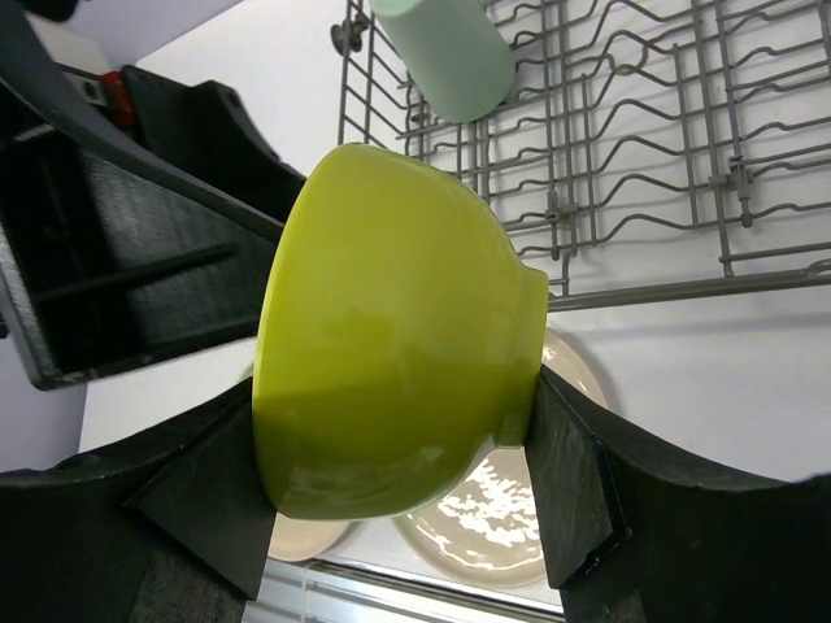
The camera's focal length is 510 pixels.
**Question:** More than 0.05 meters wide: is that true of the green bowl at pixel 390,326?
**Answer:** yes

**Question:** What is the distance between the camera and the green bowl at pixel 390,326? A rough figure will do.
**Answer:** around 0.11 meters

